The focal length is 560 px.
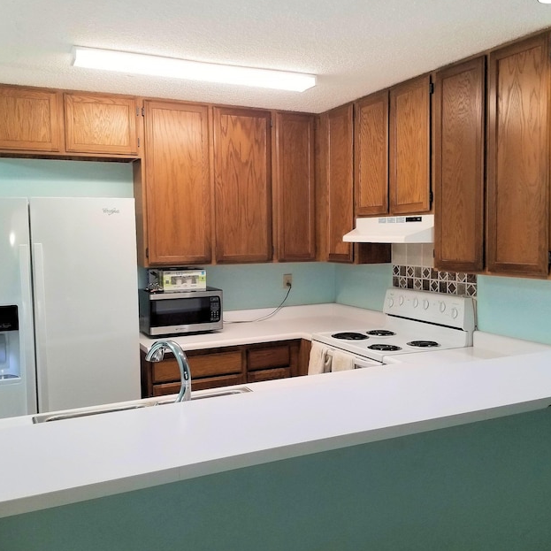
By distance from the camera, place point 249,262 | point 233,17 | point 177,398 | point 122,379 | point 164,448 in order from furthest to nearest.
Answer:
point 249,262, point 122,379, point 233,17, point 177,398, point 164,448

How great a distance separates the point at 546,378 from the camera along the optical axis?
177cm

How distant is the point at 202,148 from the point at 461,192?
5.35 feet

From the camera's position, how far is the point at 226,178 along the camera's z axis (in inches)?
141

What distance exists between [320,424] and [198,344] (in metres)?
1.99

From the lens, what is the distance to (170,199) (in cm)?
343

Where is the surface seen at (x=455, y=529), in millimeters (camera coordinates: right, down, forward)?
(567, 798, 1761)

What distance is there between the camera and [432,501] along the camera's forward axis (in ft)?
5.60

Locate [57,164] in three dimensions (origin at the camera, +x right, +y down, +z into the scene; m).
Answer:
(-1.34, -0.68, 3.41)

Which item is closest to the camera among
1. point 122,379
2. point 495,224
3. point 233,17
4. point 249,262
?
point 233,17

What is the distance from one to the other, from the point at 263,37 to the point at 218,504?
1.82m

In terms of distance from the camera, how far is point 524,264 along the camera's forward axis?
2.37m

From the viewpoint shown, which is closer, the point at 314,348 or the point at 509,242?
the point at 509,242

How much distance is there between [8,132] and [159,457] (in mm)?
2512

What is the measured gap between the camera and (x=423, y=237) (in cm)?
290

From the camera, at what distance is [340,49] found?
2.49 meters

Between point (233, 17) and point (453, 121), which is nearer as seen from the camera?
point (233, 17)

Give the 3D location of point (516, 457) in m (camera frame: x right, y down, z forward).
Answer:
(0.80, 0.61, 1.86)

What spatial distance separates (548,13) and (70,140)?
96.3 inches

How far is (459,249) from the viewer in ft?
8.86

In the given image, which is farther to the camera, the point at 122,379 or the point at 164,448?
the point at 122,379

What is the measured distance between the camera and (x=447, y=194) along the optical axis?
2.76 m

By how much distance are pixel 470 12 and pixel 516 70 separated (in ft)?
1.34
